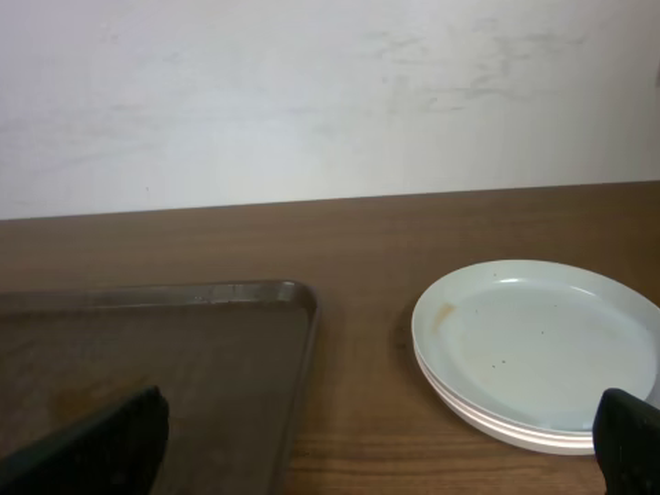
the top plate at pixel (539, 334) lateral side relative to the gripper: right
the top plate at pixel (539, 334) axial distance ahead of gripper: 8.4in
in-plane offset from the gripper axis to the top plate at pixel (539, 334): 4.9in to the right, 5.3in down
